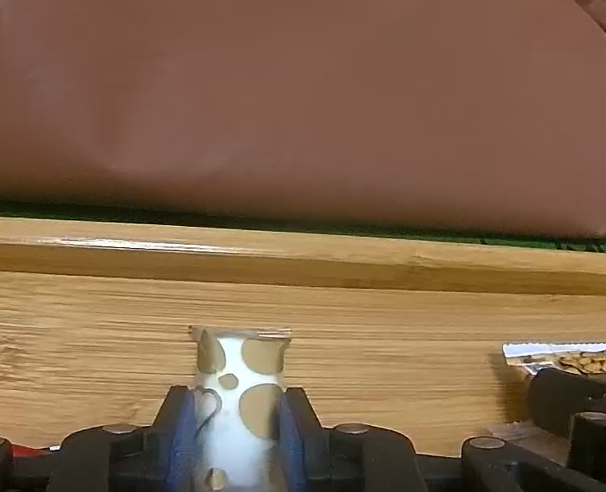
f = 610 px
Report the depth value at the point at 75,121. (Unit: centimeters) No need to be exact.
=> 21
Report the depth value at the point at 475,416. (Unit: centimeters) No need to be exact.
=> 20
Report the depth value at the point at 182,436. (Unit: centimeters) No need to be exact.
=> 11
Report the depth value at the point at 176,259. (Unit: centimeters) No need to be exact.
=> 20
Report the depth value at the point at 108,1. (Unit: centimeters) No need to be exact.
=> 22
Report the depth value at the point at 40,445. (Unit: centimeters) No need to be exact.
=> 16
